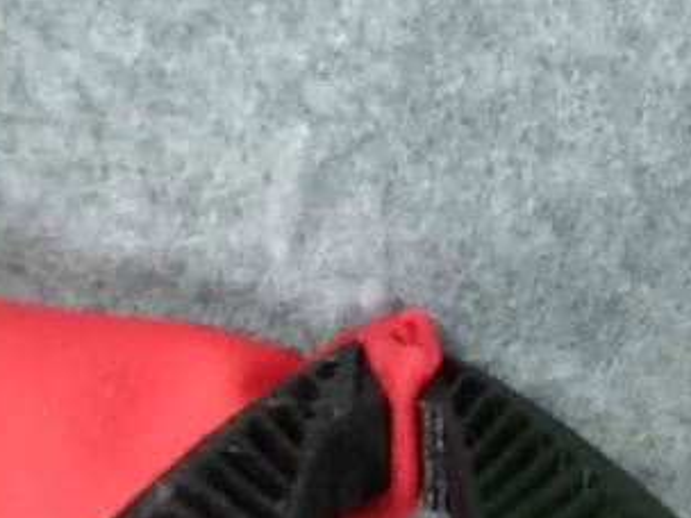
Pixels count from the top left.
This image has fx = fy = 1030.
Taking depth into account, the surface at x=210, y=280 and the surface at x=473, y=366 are 3.3 centimetres apart.
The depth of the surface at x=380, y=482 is 11.9 centimetres.
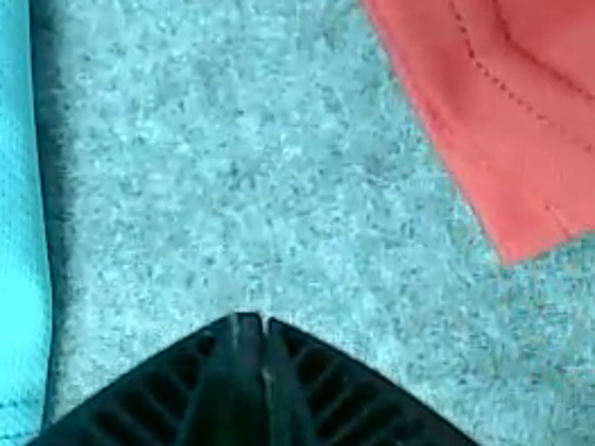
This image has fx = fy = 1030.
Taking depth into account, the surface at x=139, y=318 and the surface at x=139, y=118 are 3.8 centimetres apart.
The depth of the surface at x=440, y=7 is 16.5 centimetres.
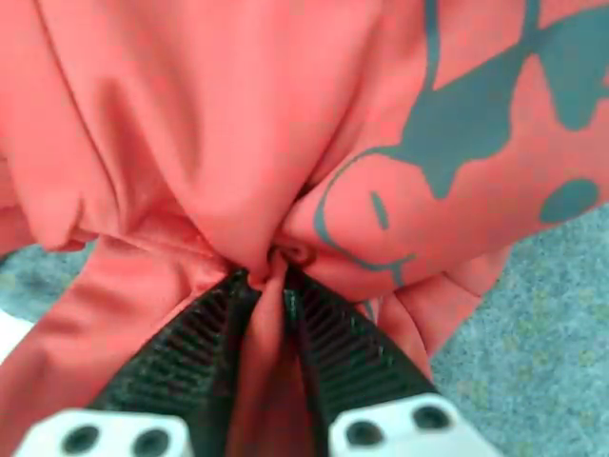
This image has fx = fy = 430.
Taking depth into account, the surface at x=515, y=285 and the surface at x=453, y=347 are 2.8 centimetres apart.
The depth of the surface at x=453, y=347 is 13.8 centimetres.
